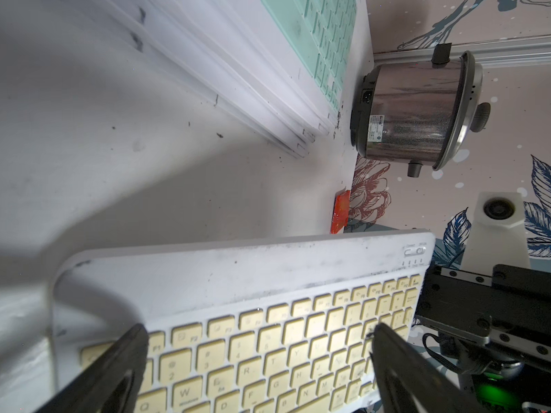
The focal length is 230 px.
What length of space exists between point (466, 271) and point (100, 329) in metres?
0.310

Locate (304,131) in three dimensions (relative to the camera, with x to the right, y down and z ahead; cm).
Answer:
(2.7, -6.8, 22.4)

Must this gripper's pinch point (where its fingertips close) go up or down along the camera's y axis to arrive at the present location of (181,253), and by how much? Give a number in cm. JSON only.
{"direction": "up", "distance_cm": 3.1}

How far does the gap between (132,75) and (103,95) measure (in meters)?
0.015

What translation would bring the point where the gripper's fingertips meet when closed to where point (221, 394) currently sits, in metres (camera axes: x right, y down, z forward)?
(-0.022, 0.044, 0.026)

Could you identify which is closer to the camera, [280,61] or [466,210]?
[280,61]

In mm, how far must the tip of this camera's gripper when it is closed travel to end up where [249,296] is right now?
25

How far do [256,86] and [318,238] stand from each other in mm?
92

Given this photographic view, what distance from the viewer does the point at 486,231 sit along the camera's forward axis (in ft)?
0.851

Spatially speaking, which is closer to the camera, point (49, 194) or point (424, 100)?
point (49, 194)

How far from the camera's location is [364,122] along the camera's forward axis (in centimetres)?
48.0

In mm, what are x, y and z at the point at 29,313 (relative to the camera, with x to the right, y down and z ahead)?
(-86, 35, 75)

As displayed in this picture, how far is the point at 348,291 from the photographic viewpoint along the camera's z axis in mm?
167

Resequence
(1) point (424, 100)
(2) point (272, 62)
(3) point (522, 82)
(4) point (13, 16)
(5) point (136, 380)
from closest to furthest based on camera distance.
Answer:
(4) point (13, 16)
(5) point (136, 380)
(2) point (272, 62)
(1) point (424, 100)
(3) point (522, 82)

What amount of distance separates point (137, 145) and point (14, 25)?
4.6cm

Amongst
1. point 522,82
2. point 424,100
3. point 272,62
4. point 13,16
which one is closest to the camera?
point 13,16

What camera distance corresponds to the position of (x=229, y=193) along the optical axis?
164mm

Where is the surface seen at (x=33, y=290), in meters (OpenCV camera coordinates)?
(-0.085, 0.027, 0.075)

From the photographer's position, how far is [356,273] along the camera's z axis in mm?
167

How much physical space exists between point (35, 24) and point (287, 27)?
0.110 m

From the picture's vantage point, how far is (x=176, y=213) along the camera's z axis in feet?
0.408

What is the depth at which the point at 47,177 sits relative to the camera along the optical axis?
0.072m

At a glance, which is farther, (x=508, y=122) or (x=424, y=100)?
(x=508, y=122)

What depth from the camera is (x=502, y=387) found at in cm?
26.7

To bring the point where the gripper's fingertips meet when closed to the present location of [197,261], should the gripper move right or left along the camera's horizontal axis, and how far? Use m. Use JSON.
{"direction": "left", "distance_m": 0.027}

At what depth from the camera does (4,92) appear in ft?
0.197

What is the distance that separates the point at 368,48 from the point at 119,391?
25.53 inches
